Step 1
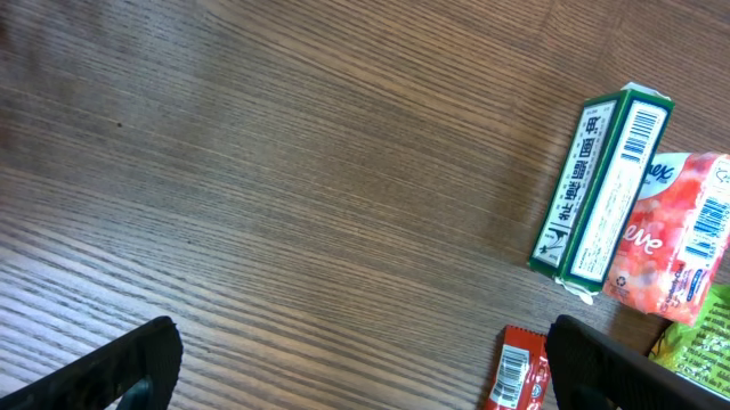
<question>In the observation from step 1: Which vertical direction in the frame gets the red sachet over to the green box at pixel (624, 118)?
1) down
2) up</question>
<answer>2</answer>
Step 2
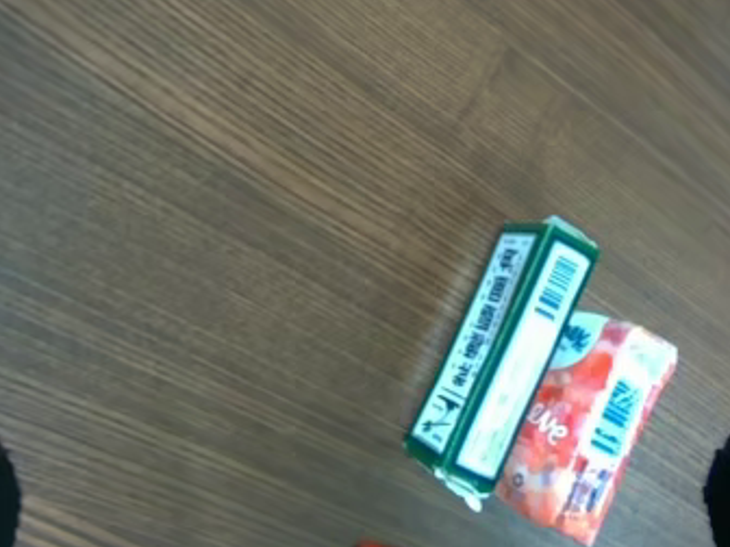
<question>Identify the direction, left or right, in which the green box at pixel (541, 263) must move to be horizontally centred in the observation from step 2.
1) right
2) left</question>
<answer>2</answer>
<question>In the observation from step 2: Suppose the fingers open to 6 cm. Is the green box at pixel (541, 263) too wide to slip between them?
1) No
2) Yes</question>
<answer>1</answer>
